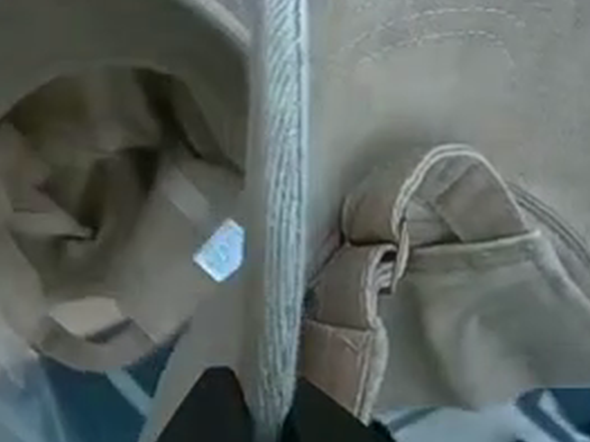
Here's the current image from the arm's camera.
> what is distance of point (548, 335) to the camera
Answer in metres. No need to be exact.
0.18
> Quick one: depth of point (434, 274) (metres)? No need to be exact.
0.17
> does point (384, 97) exceed 0.36 meters in distance from the camera
no
> How far away does point (568, 164) sit from the point where this was shot (metres)? No need to be exact.
0.20
> Looking at this photo, what's the depth of point (577, 68) (metres)? No need to be exact.
0.19
> how far between point (510, 84) and point (586, 39)
Answer in metres. No need to be exact.
0.02
